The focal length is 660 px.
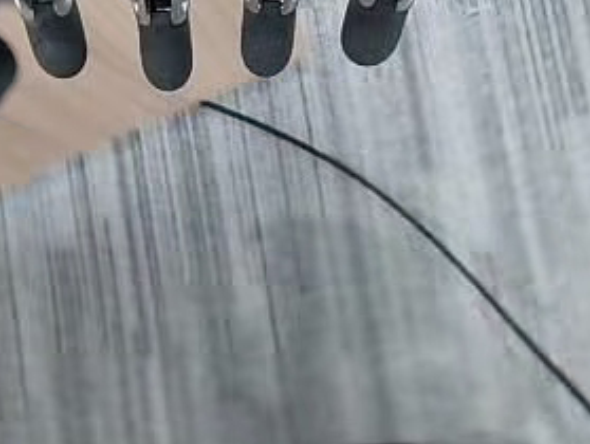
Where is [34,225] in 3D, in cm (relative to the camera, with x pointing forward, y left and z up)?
(61.4, 25.4, -0.3)

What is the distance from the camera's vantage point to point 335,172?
0.610 meters

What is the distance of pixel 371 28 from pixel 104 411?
50.6 centimetres

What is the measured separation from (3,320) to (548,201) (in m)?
0.492

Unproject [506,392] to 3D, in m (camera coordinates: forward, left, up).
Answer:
(0.580, -0.161, -0.135)

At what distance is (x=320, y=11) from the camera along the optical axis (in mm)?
623

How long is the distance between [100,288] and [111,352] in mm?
60

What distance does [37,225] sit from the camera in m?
0.614

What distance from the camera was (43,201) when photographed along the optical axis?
2.028ft

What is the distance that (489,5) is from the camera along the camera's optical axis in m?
0.620

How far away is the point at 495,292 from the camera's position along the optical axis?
1.940 feet

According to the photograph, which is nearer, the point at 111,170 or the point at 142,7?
the point at 142,7

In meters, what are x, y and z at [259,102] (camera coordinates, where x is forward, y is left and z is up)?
(0.620, 0.034, 0.111)

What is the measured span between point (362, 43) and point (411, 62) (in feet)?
1.485

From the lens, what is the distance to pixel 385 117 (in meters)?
0.616

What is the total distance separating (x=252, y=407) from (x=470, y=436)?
0.564 ft

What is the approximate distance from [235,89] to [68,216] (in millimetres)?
202

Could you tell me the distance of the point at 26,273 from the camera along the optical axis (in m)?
0.606

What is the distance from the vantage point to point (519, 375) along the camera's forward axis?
1.911 ft
